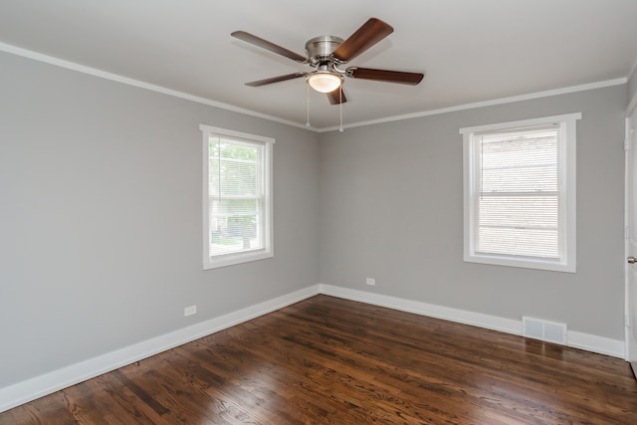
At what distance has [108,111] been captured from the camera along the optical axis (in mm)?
2938

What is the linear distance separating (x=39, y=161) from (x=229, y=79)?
1.63 m

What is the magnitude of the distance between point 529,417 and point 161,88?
405 centimetres

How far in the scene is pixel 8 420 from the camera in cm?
229

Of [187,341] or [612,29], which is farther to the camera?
[187,341]

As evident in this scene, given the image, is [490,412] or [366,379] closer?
[490,412]

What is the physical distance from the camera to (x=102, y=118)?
290cm

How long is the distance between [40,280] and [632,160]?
16.2 feet

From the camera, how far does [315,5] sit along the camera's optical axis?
6.25ft

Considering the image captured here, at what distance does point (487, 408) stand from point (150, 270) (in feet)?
10.0

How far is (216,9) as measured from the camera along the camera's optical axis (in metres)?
1.95

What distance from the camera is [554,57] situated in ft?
8.59

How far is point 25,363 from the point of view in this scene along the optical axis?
2.50m

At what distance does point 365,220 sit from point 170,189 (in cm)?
261

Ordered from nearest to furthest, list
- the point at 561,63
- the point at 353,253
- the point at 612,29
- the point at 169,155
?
1. the point at 612,29
2. the point at 561,63
3. the point at 169,155
4. the point at 353,253

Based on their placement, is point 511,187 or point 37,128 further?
point 511,187

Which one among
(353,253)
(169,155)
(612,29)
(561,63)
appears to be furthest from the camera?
(353,253)

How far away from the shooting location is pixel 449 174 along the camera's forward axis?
13.4 feet

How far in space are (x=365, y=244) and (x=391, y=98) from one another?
207cm

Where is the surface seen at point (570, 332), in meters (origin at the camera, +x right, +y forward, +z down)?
(2.53, 3.38, 1.21)

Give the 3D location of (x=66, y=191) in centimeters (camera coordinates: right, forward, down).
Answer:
(-202, 270, -17)

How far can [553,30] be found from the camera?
2.19 meters

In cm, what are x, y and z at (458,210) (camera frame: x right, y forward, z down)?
(167, 403, -2)
